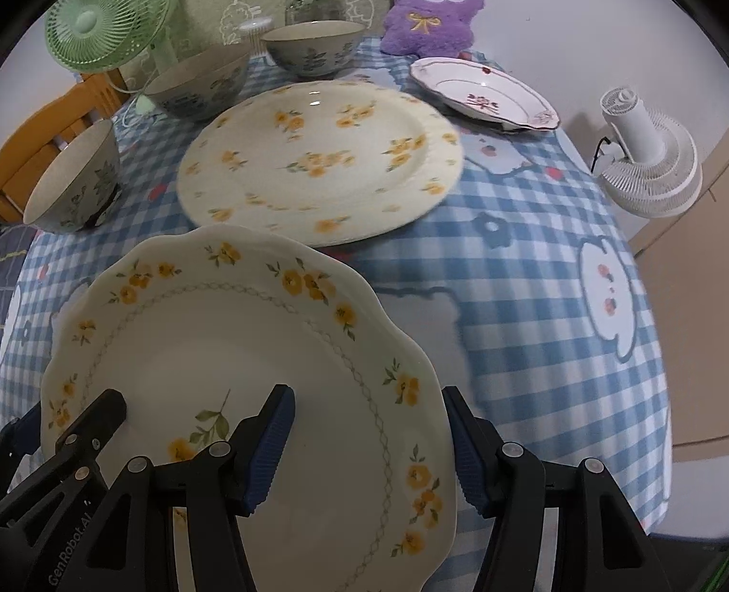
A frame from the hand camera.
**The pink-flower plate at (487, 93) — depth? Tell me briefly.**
285 mm, roughly.

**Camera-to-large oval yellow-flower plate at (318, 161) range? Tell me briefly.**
I'd say 209 mm.

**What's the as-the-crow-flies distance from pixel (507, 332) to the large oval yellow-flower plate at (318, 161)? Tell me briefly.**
Somewhere around 180 mm.

